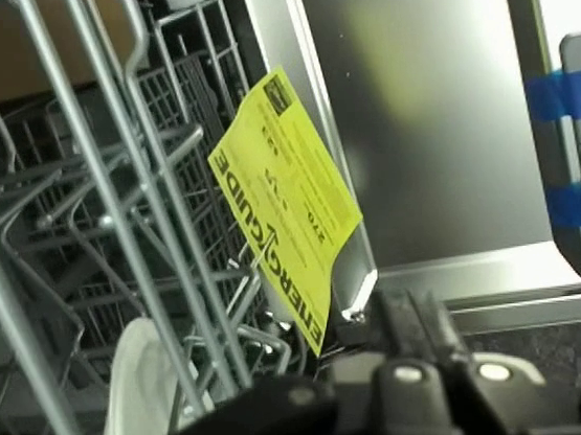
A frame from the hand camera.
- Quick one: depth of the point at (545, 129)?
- 66.5 centimetres.
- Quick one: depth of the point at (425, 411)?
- 11.5 centimetres.
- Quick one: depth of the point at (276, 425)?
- 11.1 centimetres.
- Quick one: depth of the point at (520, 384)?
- 12.6 centimetres.
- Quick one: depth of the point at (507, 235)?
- 72.8 centimetres.
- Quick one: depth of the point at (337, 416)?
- 12.4 centimetres.
